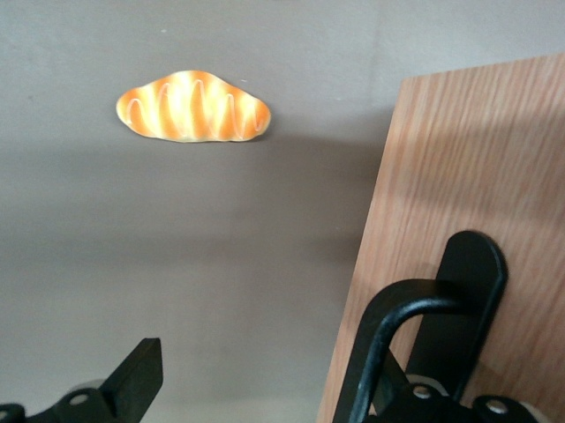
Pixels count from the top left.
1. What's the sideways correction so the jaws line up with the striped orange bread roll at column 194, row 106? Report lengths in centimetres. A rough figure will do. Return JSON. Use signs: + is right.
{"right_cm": -7}
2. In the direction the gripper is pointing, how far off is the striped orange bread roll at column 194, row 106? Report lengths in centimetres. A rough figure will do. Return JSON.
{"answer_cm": 16}
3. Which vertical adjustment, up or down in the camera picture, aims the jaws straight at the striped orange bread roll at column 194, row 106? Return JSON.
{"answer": "up"}
